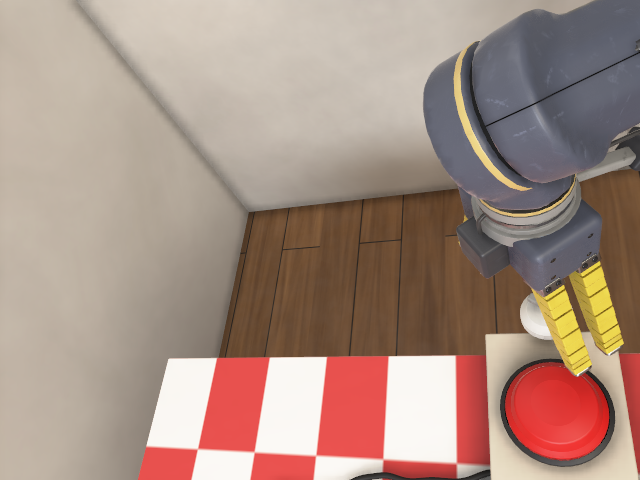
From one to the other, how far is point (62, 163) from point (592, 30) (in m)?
1.021

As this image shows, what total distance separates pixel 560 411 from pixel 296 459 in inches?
11.17

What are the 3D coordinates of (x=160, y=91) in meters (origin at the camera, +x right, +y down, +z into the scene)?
(-0.386, -0.360, 1.360)

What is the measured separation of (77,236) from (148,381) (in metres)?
0.376

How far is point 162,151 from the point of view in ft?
4.556

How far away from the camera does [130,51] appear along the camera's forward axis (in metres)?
1.259

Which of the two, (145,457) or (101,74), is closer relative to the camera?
(145,457)

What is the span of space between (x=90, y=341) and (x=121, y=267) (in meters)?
0.176

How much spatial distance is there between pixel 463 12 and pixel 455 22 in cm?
2.6

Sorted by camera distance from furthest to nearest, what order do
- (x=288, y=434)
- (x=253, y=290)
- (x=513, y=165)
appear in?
(x=253, y=290)
(x=288, y=434)
(x=513, y=165)

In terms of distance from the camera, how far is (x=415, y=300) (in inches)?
56.51

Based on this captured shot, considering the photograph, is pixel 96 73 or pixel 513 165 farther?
pixel 96 73

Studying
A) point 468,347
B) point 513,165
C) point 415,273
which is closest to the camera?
point 513,165

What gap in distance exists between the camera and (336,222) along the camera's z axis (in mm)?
1651

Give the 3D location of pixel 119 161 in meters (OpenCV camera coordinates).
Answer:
(-0.442, -0.173, 1.238)

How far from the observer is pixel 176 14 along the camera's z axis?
1158 millimetres

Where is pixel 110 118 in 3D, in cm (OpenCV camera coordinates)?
(-45.6, -26.5, 122.2)

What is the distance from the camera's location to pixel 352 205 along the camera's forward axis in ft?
5.453

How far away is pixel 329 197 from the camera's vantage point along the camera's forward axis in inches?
65.78

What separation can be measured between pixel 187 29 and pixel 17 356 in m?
0.724

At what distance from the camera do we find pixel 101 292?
1.153m

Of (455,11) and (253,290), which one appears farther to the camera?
(253,290)

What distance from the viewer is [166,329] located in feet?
4.412
